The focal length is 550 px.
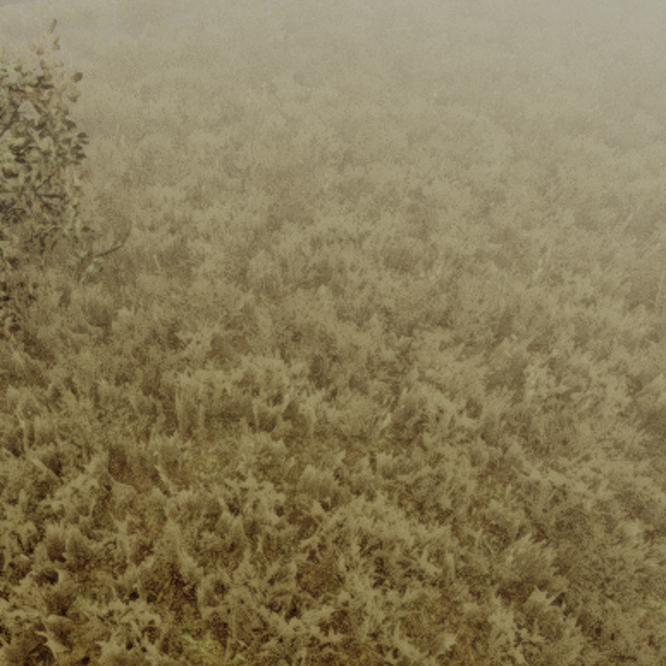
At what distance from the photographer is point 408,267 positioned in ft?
22.5

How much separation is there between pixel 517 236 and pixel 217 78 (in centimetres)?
522

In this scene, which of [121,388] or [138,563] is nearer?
[138,563]

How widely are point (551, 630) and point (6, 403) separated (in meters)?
4.57

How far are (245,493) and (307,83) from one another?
8.40 metres

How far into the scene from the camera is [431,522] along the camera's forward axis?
162 inches

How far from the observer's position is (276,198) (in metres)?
6.61

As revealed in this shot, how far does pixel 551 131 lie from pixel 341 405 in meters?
6.70

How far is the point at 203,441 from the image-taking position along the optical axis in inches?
176

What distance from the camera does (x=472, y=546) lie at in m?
4.15

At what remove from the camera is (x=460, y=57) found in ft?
37.1

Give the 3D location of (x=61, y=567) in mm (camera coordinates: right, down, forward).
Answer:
(-1813, 1559, 3276)

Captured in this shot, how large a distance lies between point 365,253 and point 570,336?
2.23 metres

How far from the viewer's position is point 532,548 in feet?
12.6

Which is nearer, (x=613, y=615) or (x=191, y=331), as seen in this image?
(x=613, y=615)

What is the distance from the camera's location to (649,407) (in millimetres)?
5245

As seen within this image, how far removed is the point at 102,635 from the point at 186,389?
194 centimetres

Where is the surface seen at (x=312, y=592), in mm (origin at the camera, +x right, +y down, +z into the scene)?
(-144, 1817, 3637)

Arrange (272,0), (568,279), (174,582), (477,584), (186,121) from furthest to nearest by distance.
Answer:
1. (272,0)
2. (186,121)
3. (568,279)
4. (477,584)
5. (174,582)

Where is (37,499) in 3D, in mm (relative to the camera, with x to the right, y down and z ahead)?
(-2165, 1215, 3632)

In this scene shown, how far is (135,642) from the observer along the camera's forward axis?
2850mm

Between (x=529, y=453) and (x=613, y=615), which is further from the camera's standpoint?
(x=529, y=453)

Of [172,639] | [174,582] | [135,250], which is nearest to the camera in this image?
[172,639]
